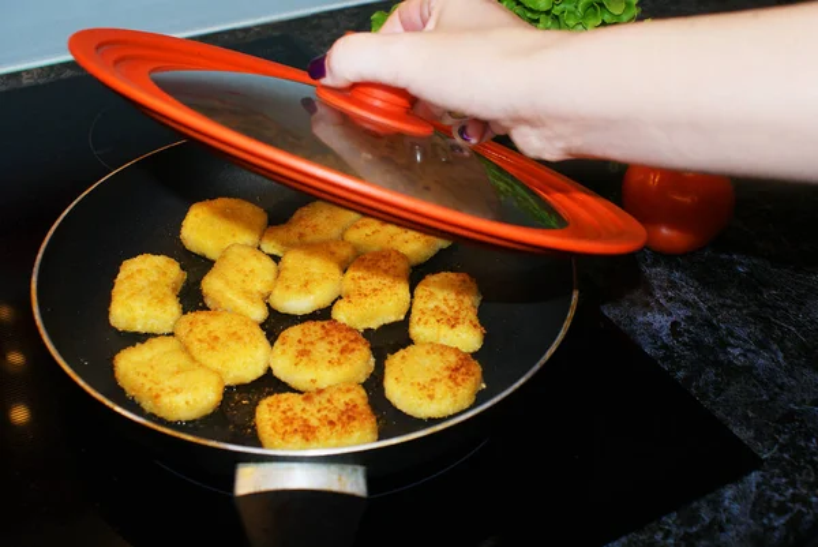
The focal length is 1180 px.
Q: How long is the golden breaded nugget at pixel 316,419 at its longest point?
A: Around 2.3 in
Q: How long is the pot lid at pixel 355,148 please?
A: Around 11.3 in
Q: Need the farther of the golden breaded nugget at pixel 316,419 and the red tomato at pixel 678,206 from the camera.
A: The red tomato
